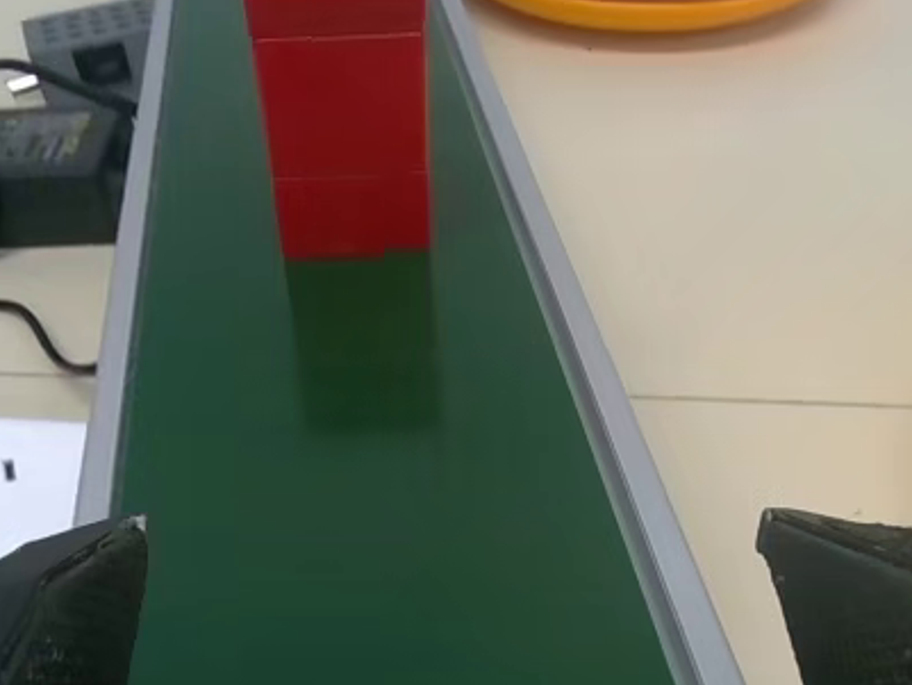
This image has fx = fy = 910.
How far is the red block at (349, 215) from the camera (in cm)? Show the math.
True size ≈ 3.3 cm
Edge pixels: (278, 219), (427, 212)
Size in the image = sqrt((427 - 278)^2 + (219 - 212)^2) = 149 px
Depth = focal length * true size / size in the image = 910 * 3.3 / 149 = 20.2 cm
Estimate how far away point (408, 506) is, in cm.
15.3
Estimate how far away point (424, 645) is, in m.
0.134
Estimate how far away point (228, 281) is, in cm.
20.1
